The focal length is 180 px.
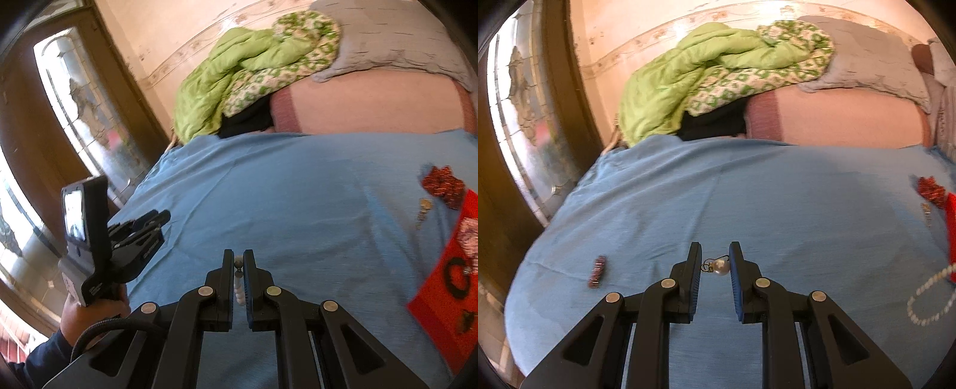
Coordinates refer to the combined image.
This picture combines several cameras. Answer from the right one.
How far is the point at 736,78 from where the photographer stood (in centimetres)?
48.1

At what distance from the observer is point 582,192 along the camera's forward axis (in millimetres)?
433

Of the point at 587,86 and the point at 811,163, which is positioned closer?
the point at 811,163

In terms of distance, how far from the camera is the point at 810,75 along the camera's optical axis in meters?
0.414

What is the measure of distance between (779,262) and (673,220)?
179 millimetres

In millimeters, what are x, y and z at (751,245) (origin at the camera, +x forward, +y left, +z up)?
(233, -47, -60)

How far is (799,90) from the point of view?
1.481ft

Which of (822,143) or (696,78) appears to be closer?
(822,143)

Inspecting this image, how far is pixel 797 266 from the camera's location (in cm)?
19.3

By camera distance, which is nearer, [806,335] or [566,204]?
[806,335]

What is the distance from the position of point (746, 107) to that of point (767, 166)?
0.880 ft

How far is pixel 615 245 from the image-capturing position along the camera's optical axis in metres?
0.262

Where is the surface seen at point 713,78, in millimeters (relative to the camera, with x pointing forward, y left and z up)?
(526, 7, 411)

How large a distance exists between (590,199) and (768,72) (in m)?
0.612

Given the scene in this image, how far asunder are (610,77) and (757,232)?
1117 mm

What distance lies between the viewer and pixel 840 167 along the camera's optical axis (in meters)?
0.344

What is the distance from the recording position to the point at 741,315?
68 millimetres

